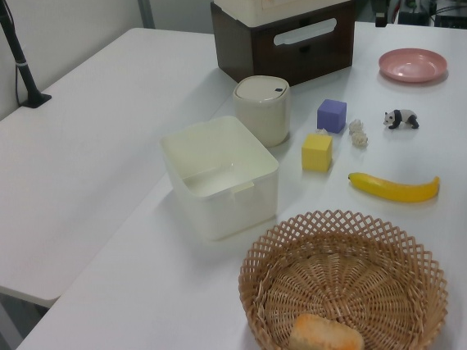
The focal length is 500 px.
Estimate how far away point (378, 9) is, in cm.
100.0
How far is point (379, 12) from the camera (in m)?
1.021
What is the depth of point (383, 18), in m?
1.026
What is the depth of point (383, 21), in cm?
103.0
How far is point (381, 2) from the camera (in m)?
0.968
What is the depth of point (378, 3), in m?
0.974
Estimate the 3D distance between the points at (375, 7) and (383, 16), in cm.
3.8
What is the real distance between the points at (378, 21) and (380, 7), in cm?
4.1
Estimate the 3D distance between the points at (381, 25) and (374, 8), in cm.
6.0
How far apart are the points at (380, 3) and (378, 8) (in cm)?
2.7
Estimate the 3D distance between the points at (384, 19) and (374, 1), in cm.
7.8
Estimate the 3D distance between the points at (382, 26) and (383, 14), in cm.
3.1
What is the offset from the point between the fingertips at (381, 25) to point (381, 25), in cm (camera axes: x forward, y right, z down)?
-0.7, -0.2, 0.3
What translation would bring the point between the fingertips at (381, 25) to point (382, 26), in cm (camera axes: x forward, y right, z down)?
-0.6, 0.0, 0.5
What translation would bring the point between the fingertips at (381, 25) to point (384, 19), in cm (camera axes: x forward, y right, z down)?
-1.8, 0.2, -0.7
